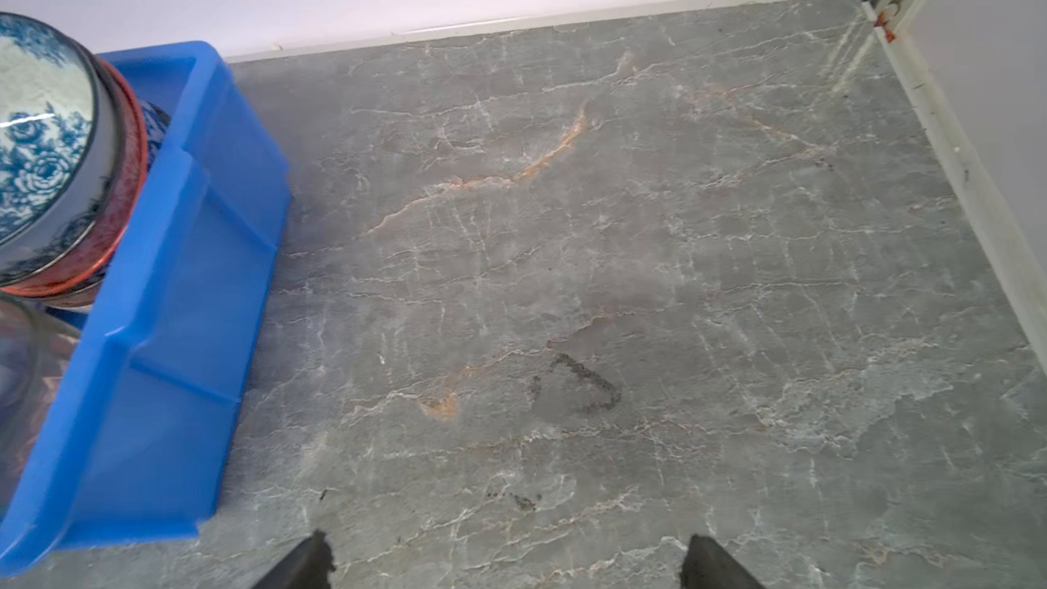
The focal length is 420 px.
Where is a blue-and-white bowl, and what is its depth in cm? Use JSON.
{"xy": [13, 137], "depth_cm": 17.5}
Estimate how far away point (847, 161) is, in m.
0.269
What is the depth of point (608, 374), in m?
0.234
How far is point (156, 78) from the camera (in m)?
0.237
